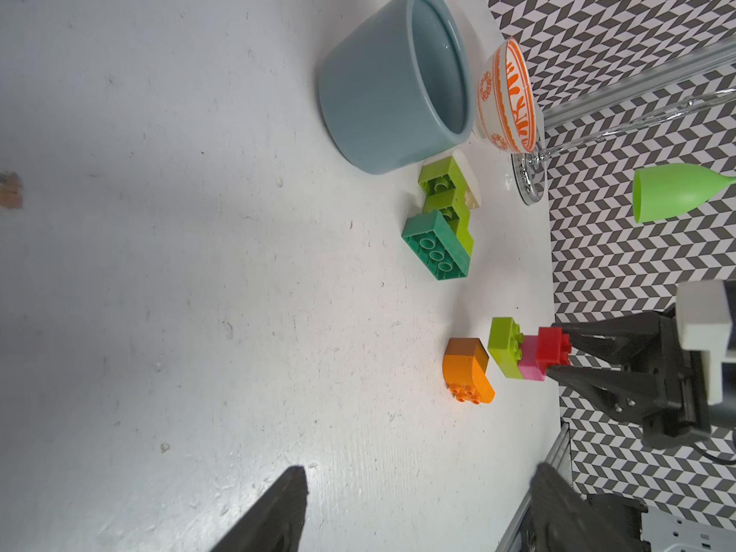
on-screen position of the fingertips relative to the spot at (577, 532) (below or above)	above
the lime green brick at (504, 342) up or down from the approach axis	down
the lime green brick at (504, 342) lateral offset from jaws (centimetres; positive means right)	+9
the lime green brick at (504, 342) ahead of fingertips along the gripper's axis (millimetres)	177
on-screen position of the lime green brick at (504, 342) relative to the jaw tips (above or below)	above
